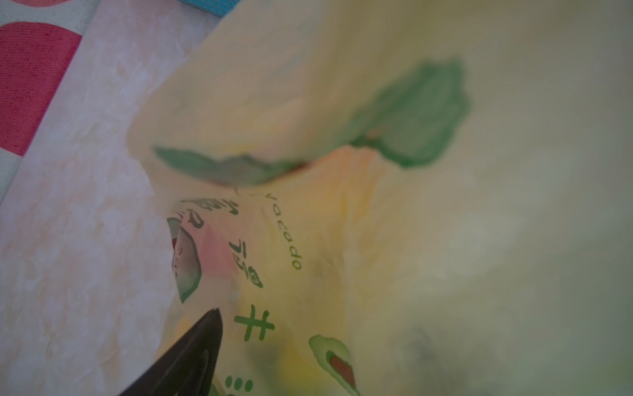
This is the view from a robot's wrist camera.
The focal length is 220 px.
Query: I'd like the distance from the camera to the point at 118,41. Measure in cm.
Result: About 28.3cm.
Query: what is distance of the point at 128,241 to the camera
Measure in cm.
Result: About 24.9cm.
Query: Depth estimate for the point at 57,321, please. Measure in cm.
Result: About 25.7cm.
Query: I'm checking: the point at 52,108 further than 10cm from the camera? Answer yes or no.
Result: Yes.
